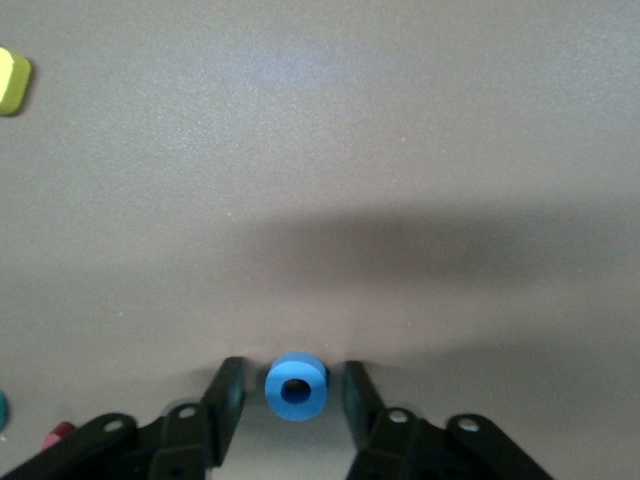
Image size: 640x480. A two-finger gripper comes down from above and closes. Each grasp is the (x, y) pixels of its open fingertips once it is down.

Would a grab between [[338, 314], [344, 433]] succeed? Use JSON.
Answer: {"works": false, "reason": "slips"}

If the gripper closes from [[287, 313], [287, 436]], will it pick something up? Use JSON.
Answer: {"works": true}

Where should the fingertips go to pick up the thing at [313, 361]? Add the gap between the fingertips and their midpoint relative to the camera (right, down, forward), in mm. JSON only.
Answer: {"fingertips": [[242, 378], [354, 375]], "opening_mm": 44, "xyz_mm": [-10, 53, 152]}

